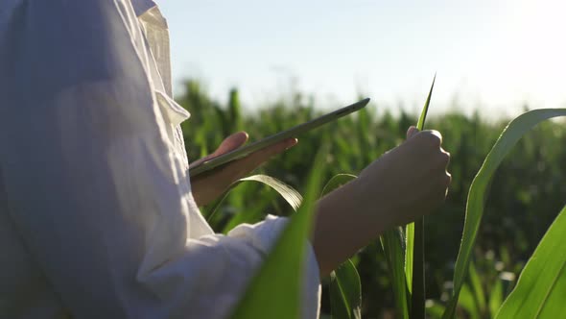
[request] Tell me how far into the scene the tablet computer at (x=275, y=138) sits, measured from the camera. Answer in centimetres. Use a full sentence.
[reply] Along the camera's viewing axis, the tablet computer at (x=275, y=138) is 115.4 cm out.
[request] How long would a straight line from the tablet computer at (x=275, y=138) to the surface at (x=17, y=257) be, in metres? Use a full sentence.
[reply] The straight-line distance between the tablet computer at (x=275, y=138) and the surface at (x=17, y=257) is 0.312 m.
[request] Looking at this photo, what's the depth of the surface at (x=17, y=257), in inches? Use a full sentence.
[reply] The surface at (x=17, y=257) is at a depth of 39.0 in.
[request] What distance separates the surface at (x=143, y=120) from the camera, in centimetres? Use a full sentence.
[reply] The distance from the camera to the surface at (x=143, y=120) is 97.2 cm.
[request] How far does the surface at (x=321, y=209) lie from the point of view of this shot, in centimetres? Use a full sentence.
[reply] From where the picture was taken, the surface at (x=321, y=209) is about 102.4 cm away.
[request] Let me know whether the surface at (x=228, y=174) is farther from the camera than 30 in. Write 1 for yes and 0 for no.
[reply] 1
